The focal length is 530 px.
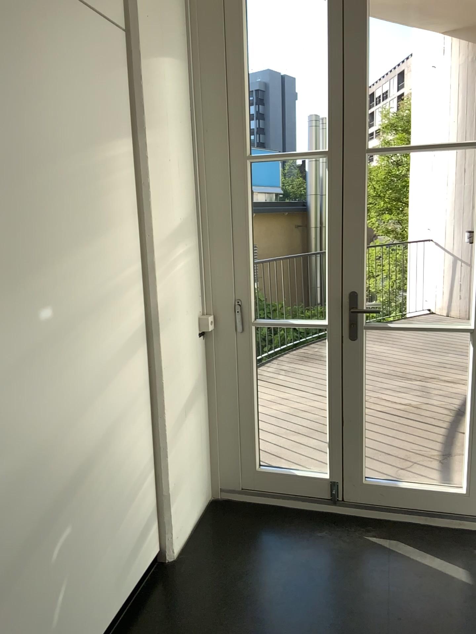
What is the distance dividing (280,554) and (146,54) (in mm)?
2134

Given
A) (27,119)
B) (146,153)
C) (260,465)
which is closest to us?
(27,119)

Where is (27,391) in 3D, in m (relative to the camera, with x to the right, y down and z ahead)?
(-0.57, 0.20, 1.41)

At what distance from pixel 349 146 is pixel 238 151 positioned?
512 mm

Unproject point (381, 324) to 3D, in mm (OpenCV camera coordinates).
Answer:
(655, 43, 2424)

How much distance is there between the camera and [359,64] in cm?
225

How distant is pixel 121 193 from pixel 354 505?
6.03 ft

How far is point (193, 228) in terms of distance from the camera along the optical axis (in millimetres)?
2510

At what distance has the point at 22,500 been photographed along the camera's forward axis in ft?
4.62

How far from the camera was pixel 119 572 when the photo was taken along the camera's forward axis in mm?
1942

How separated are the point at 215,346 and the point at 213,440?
508 mm

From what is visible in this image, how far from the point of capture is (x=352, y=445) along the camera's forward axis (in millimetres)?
2572

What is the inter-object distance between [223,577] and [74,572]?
0.75 m

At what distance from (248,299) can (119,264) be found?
0.87m

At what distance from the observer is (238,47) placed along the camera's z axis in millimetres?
2383

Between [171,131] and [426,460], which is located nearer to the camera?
[171,131]

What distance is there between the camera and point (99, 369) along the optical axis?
5.83ft

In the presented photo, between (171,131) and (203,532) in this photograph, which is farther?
(203,532)

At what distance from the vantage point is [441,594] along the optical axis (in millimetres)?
2039

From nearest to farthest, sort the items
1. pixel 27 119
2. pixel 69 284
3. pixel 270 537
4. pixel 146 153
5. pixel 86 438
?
pixel 27 119 < pixel 69 284 < pixel 86 438 < pixel 146 153 < pixel 270 537

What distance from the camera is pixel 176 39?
2.32 meters

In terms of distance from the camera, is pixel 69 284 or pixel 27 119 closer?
pixel 27 119

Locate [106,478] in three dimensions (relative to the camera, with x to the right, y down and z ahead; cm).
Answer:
(-46, 57, 184)
